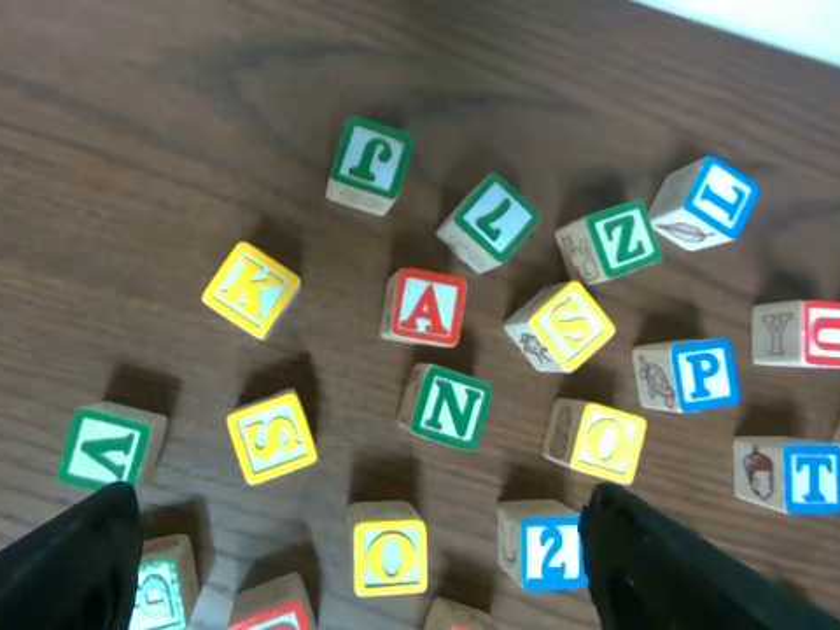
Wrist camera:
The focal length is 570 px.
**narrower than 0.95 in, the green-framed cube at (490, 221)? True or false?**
false

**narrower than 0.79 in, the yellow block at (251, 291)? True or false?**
false

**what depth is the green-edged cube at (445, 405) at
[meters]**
0.237 m or so.

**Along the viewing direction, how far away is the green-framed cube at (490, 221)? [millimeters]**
245 mm from the camera.

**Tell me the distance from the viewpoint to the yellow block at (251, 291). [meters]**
0.231 m, roughly.

